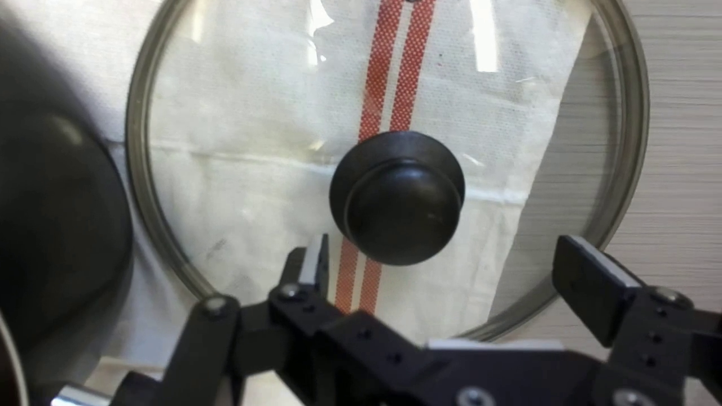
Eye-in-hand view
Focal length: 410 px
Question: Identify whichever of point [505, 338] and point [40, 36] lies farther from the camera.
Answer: Point [505, 338].

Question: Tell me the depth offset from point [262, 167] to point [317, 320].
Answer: -10.4 cm.

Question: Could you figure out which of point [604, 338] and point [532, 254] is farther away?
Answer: Point [532, 254].

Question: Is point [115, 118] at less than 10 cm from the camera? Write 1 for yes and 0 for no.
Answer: 0

